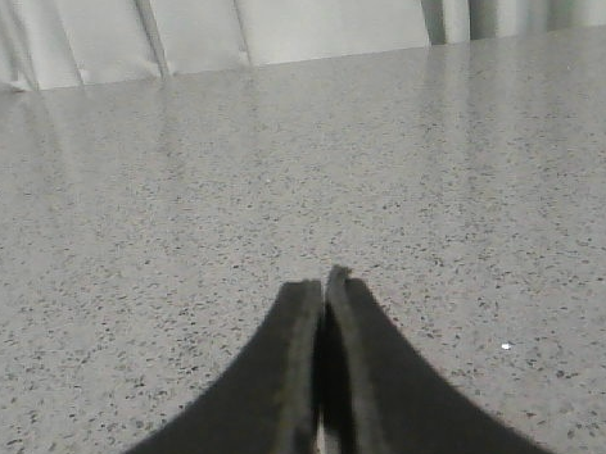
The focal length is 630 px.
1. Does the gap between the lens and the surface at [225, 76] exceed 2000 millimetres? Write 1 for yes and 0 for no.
0
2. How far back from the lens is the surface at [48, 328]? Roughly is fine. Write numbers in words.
two hundred eighty-two millimetres
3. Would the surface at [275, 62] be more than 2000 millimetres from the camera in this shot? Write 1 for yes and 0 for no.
0
